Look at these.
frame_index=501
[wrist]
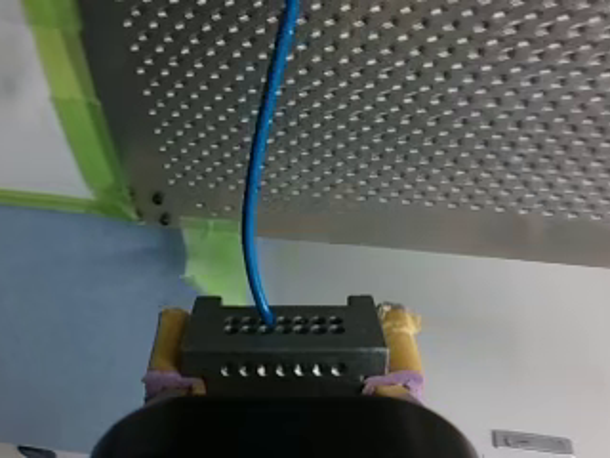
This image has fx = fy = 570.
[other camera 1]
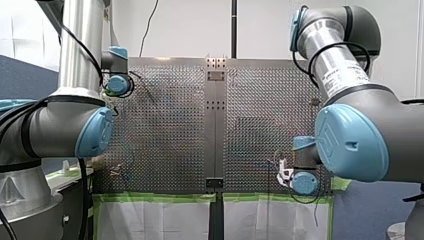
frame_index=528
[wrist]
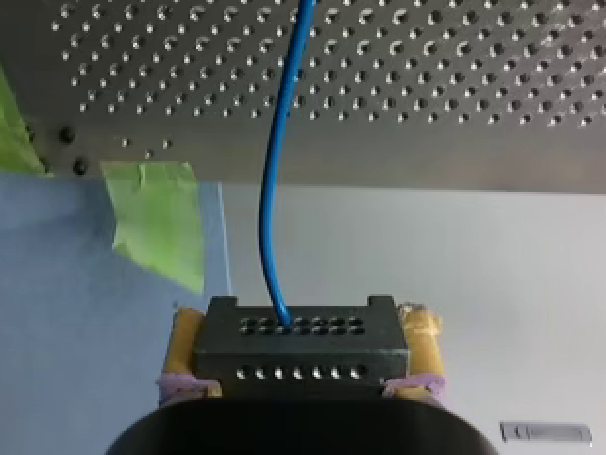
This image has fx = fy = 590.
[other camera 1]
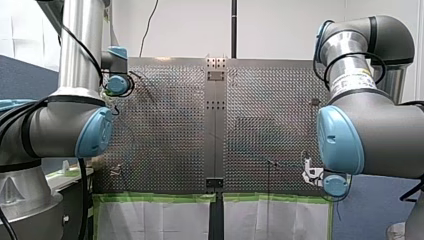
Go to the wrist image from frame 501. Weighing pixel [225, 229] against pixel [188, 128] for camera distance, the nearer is pixel [188, 128].
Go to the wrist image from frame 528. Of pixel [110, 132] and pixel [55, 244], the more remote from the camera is pixel [55, 244].
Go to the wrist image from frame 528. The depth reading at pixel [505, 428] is 74.4 cm.
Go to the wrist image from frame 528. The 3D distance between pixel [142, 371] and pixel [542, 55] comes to 45.9 cm.
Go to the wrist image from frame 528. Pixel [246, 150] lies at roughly 40.3 cm from the camera.
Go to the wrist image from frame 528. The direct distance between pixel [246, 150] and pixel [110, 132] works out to 9.4 cm.
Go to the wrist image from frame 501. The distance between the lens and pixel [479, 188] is 48.2 cm.
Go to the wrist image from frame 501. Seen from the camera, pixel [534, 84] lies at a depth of 40.7 cm.
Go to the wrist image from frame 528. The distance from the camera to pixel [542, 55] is 34.4 cm.
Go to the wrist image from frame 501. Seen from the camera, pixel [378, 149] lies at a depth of 46.9 cm.
